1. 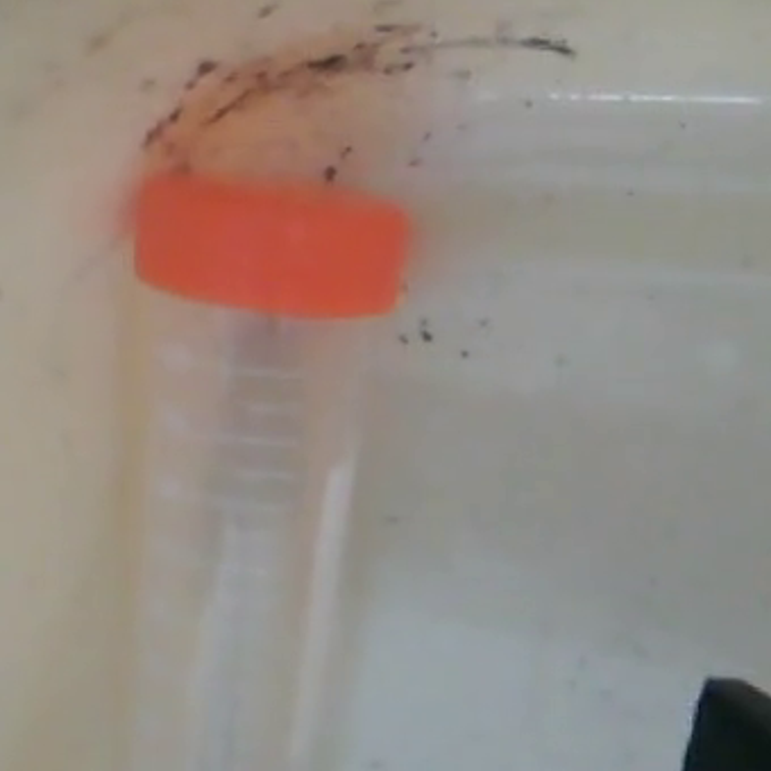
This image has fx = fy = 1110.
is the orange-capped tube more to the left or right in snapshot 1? left
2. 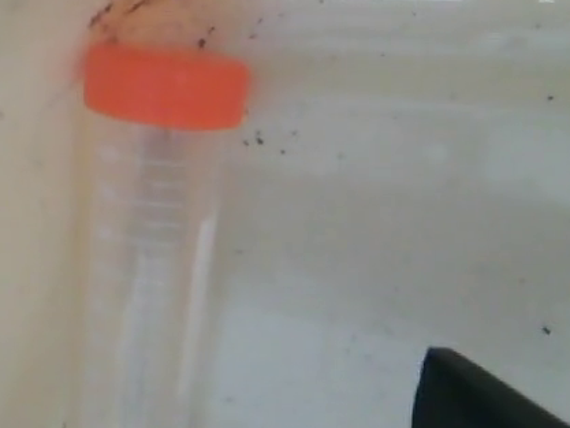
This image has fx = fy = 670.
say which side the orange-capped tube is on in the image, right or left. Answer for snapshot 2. left
